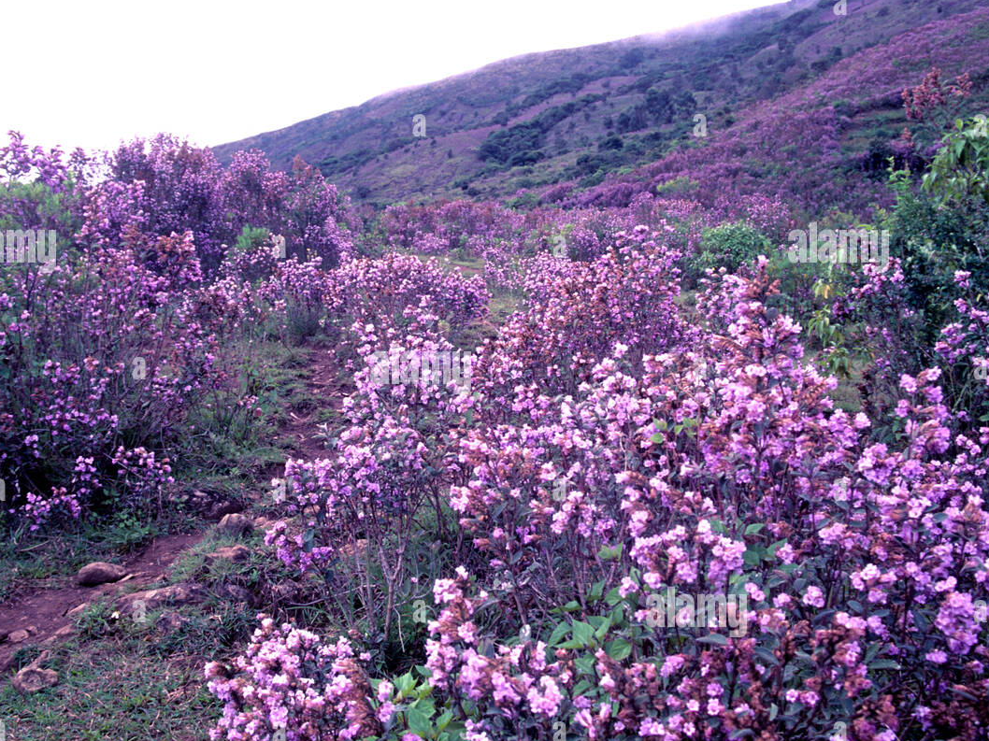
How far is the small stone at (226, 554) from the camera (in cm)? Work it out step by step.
Endpoints: (207, 558), (250, 550)
True size ≈ 28.5 cm
Size in pixels = √((250 - 207)² + (558 - 550)²) = 44 px
Focal length ≈ 680 px
Distance = focal length · true size / size in pixels = 680 · 28.5 / 44 = 440.5 cm
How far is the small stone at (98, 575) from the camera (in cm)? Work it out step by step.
Endpoints: (76, 578), (125, 568)
True size ≈ 34.3 cm
Size in pixels = √((125 - 76)² + (578 - 568)²) = 50 px
Distance = focal length · true size / size in pixels = 680 · 34.3 / 50 = 466.5 cm
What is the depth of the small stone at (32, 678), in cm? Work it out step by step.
Endpoints: (12, 680), (58, 680)
True size ≈ 24.4 cm
Size in pixels = 58 - 12 = 46 px
Distance = focal length · true size / size in pixels = 680 · 24.4 / 46 = 360.7 cm
